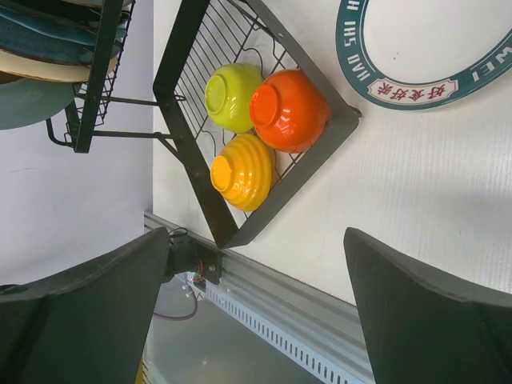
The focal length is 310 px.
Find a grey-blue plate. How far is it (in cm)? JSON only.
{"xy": [29, 102], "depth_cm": 36.1}
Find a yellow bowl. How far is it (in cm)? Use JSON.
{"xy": [232, 86], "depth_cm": 45.5}
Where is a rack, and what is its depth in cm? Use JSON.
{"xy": [216, 32], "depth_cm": 56.6}
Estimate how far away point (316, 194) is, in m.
0.436
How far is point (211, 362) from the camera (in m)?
0.690
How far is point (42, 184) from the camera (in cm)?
75.9
